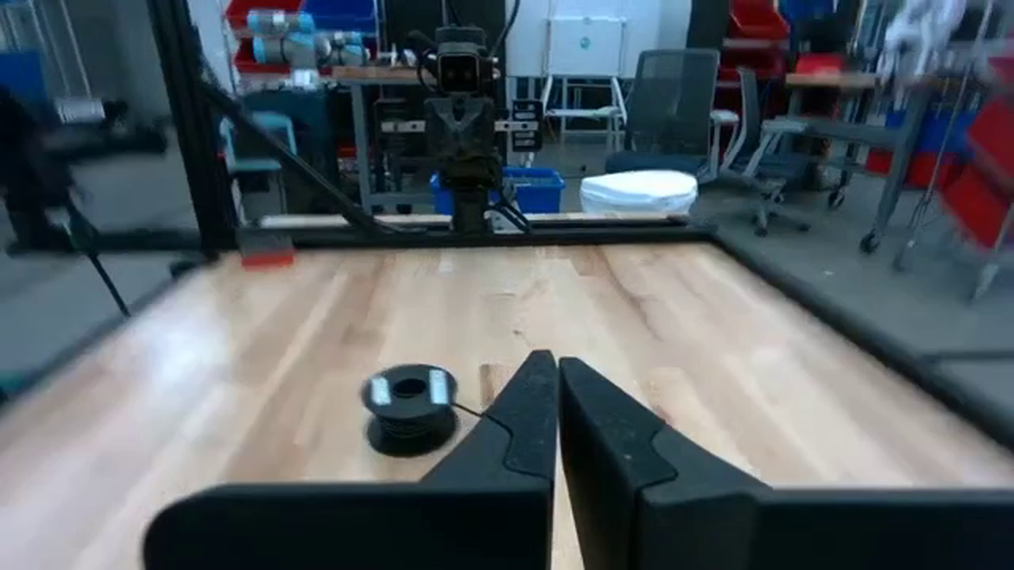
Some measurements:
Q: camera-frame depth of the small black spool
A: ~14.6 in
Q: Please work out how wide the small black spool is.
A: ~2.1 in
